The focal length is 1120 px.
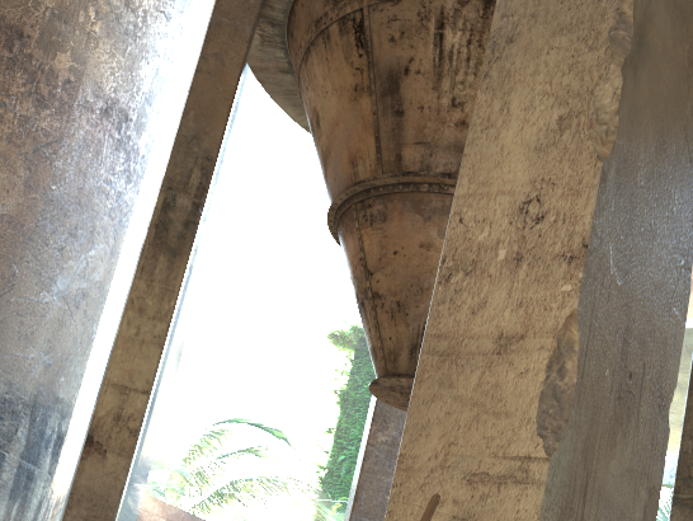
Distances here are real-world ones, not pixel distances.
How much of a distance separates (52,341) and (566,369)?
23.6 feet

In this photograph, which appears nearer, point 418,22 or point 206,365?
point 418,22

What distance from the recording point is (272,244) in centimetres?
2583

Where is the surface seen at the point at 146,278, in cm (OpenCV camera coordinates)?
(-137, 13, 773)

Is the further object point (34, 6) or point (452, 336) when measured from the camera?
point (34, 6)

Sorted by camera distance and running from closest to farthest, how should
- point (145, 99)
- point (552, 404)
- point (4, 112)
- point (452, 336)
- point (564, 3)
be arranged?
point (552, 404)
point (452, 336)
point (564, 3)
point (4, 112)
point (145, 99)

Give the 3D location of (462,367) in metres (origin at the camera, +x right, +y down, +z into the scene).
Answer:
(0.44, 0.40, 4.17)

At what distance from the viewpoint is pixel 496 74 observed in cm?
476

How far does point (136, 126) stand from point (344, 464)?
33377mm

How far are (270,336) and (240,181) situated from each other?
422cm

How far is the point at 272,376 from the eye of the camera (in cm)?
2424

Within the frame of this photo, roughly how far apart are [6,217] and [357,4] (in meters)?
3.86

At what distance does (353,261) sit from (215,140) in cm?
131

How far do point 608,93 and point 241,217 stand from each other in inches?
876

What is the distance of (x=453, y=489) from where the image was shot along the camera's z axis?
394cm

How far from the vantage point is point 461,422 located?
406 centimetres

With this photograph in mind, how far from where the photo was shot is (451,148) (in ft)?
24.9

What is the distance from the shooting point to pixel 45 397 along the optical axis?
10182mm

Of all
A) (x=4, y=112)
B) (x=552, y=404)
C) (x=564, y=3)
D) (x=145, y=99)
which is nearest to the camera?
(x=552, y=404)

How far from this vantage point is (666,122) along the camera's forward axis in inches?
190

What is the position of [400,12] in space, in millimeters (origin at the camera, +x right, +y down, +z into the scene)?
(363, -1637, 7759)

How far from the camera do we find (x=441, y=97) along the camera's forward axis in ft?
25.0
